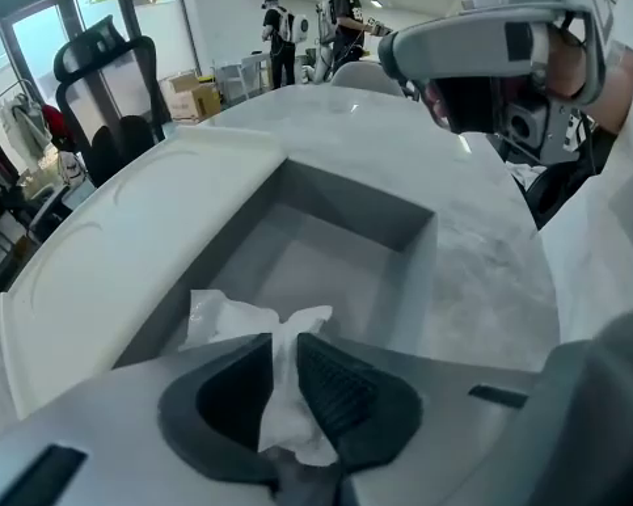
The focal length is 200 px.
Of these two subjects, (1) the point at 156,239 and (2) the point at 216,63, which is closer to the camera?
(1) the point at 156,239

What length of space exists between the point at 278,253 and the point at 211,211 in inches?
2.92

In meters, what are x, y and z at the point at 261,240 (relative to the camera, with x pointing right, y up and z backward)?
(-0.050, 0.011, -0.177)

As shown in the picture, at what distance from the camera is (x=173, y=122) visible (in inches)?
84.81

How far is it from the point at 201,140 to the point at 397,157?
27.8 cm

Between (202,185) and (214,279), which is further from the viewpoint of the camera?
(214,279)

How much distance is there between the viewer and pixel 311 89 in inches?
20.36

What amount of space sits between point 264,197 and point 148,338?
13.9 cm

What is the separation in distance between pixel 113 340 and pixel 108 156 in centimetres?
98.2

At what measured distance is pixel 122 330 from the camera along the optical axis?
6.6cm

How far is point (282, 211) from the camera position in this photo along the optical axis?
7.78 inches

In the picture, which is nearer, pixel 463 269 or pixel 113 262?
pixel 113 262

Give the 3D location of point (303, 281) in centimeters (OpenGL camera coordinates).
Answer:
(-1.0, -2.3, -16.1)

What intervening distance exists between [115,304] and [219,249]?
0.257 feet

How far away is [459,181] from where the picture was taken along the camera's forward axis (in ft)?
0.867

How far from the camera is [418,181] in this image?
255 mm

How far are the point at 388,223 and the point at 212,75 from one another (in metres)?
3.780

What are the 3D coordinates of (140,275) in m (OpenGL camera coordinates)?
(-0.094, -0.014, -0.083)

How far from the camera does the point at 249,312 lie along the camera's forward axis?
12.9 cm

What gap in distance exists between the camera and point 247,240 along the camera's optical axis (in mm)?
174

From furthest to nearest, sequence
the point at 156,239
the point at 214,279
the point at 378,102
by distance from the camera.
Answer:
the point at 378,102, the point at 214,279, the point at 156,239

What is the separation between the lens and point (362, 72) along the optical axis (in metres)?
0.673

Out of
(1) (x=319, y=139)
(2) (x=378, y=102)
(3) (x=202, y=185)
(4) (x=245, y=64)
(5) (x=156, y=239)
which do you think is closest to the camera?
(5) (x=156, y=239)
